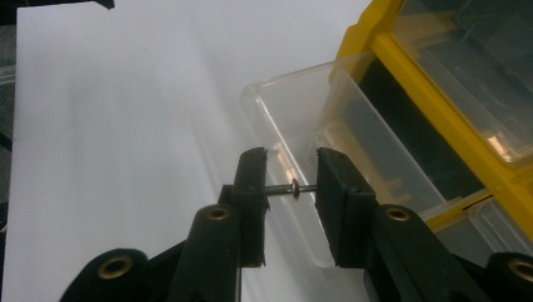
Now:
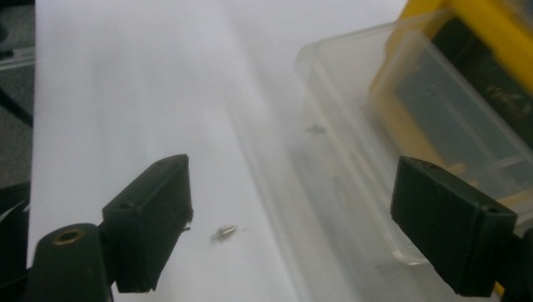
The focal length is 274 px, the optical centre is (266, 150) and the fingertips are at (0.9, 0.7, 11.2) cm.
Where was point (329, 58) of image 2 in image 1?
[274, 94]
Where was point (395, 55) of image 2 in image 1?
[333, 88]
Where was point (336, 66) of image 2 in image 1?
[282, 98]
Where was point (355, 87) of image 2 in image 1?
[306, 113]
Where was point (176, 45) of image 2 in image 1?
[150, 76]
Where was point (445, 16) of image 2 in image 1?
[370, 57]
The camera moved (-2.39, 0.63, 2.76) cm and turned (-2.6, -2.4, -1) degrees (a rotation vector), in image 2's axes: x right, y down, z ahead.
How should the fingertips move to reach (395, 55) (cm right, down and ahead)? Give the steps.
In image 1: (333, 88)
Lens distortion: small
With the camera's turn undone = (333, 88) rotated by (2.6, 2.4, 1) degrees = (347, 75)
Disparity in x = 347 - 395 = -48 px
Pixels from centre = 347 - 266 = 81 px
Depth = (focal length * move right - pixels from centre * move ahead) / disparity = (274 * (-2.39) - 81 * 2.76) / (-48) = (-654.86 - 223.56) / (-48) = -878.42 / (-48) = 18.3 cm
Right of the camera = (x - centre x) * depth / focal length = (395 - 266) * 18.3 / 274 = 8.6 cm
Down from the camera = (y - centre y) * depth / focal length = (55 - 150) * 18.3 / 274 = -6.3 cm
From the fingertips = (right, down, depth) - fingertips = (8.6, -6.3, 18.3) - (0.9, 0.7, 11.2) = (7.7, -7.0, 7.1) cm
Between the fingers? no
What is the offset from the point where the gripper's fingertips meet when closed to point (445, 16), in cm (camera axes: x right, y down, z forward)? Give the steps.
In image 1: (370, 57)
Lens distortion: small
With the camera's turn undone = (370, 57) rotated by (2.6, 2.4, 1) degrees = (387, 43)
Disparity in x = 387 - 445 = -58 px
Pixels from centre = 387 - 266 = 121 px
Depth = (focal length * move right - pixels from centre * move ahead) / disparity = (274 * (-2.39) - 121 * 2.76) / (-58) = (-654.86 - 333.96) / (-58) = -988.82 / (-58) = 17.0 cm
Right of the camera = (x - centre x) * depth / focal length = (445 - 266) * 17.0 / 274 = 11.1 cm
Down from the camera = (y - centre y) * depth / focal length = (16 - 150) * 17.0 / 274 = -8.3 cm
From the fingertips = (right, down, depth) - fingertips = (11.1, -8.3, 17.0) - (0.9, 0.7, 11.2) = (10.2, -9.0, 5.8) cm
Between the fingers? no
